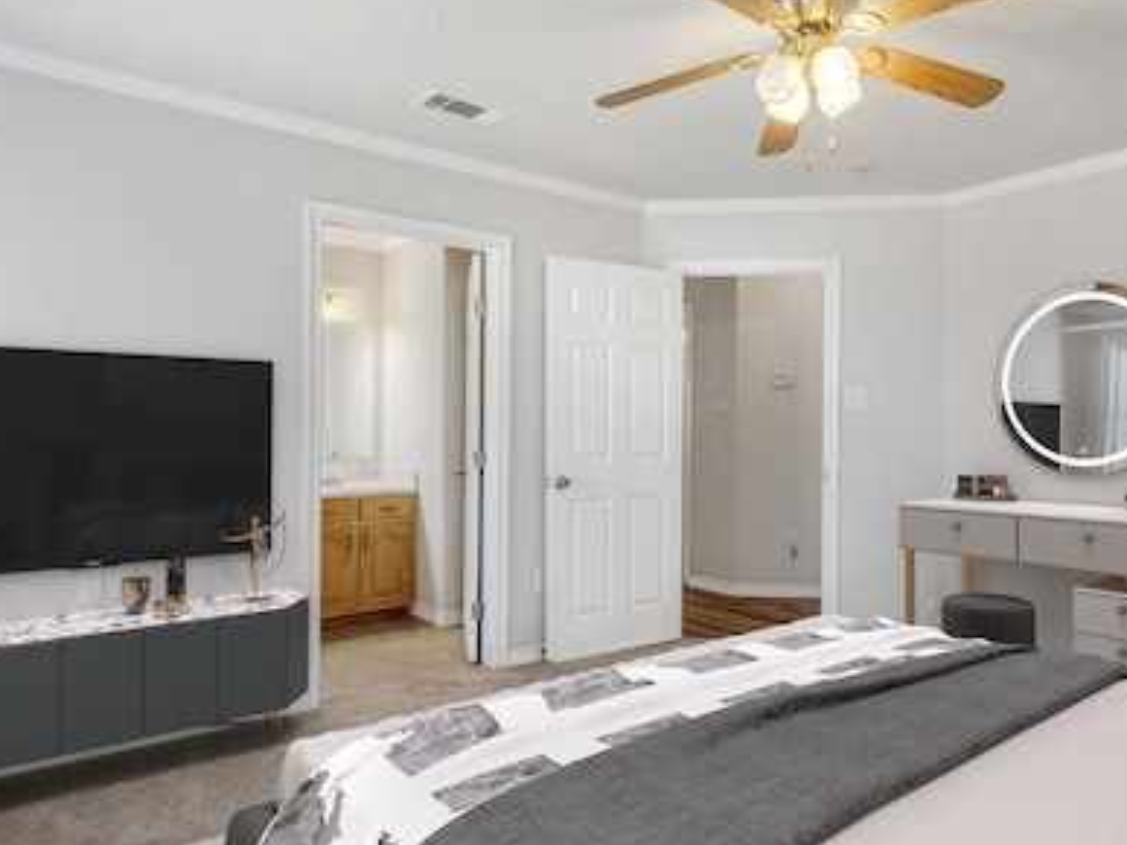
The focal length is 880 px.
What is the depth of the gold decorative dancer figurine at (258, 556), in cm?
346.9
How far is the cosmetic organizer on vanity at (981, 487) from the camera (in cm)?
444.5
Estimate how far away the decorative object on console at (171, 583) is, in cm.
321.9
